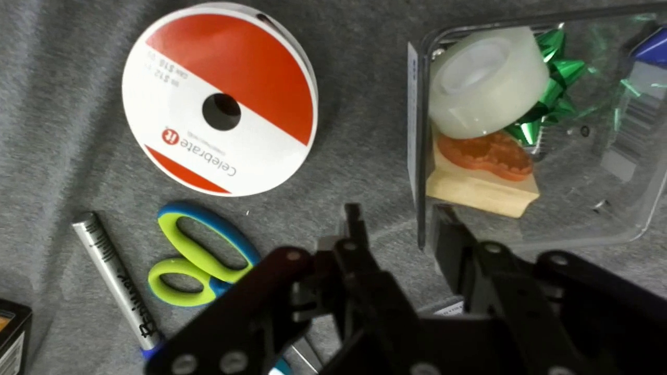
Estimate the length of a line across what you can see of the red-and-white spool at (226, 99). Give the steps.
Actual size ≈ 9.9 cm
Edge pixels: (123, 99), (317, 99)
Apparent size = 317 - 123 = 194 px
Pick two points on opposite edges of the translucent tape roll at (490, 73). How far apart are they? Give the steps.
Actual size ≈ 4.2 cm
Edge pixels: (465, 38), (503, 127)
Apparent size = sqrt((503 - 465)^2 + (127 - 38)^2) = 97 px
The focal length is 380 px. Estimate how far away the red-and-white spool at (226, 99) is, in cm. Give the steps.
Depth = focal length * actual size / apparent size = 380 * 9.9 / 194 = 19.4 cm
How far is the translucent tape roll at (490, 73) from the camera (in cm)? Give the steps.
Depth = focal length * actual size / apparent size = 380 * 4.2 / 97 = 16.5 cm
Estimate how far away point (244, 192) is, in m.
0.22
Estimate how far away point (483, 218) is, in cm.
19.0
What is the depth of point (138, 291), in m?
0.29
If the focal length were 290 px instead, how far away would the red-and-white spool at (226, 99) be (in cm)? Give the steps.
Depth = focal length * actual size / apparent size = 290 * 9.9 / 194 = 14.8 cm
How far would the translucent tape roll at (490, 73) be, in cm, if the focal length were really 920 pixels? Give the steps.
Depth = focal length * actual size / apparent size = 920 * 4.2 / 97 = 39.8 cm
